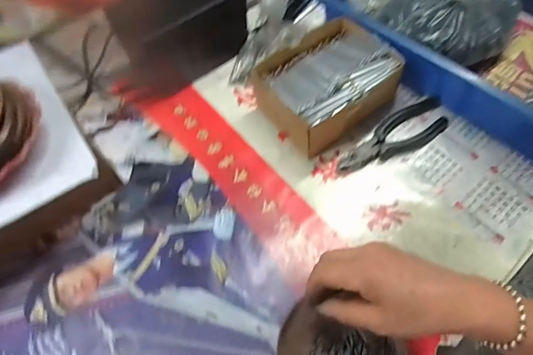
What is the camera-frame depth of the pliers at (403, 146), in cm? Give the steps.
Edges: (337, 170), (445, 116)
True span across the view ≈ 15.8 cm
Apparent span = √((445 - 337)² + (170 - 116)²) = 121 px
Focal length ≈ 370 px
Depth = focal length × true span / apparent span = 370 × 15.8 / 121 = 48.3 cm
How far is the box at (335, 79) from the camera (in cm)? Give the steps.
Edges: (270, 122), (379, 38)
True span across the view ≈ 18.1 cm
Apparent span = √((379 - 270)² + (122 - 38)²) = 138 px
Depth = focal length × true span / apparent span = 370 × 18.1 / 138 = 48.5 cm
